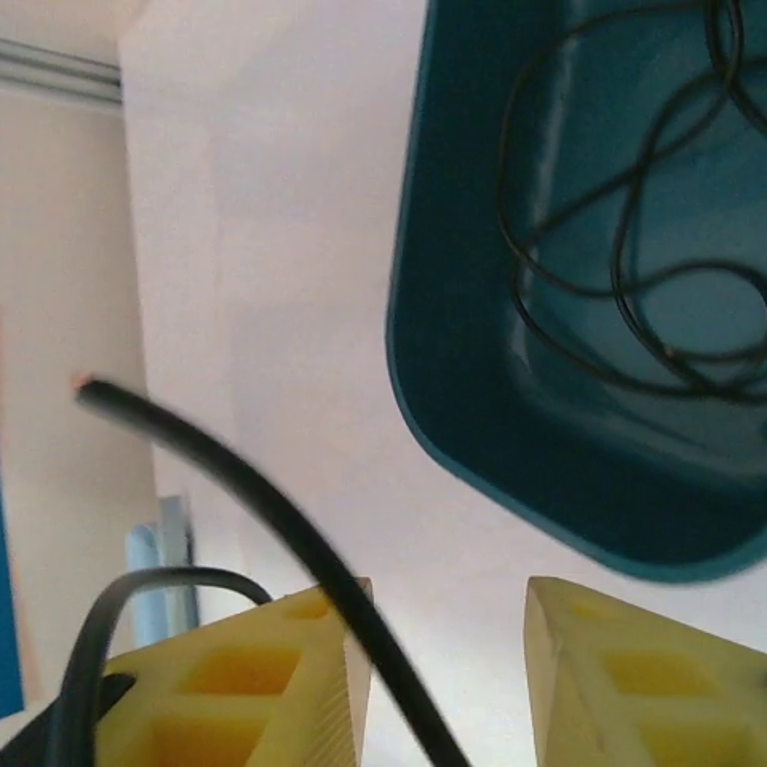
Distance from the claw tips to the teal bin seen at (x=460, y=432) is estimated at 15.0 centimetres.
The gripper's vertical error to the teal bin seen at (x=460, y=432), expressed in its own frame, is 5.4 centimetres down.
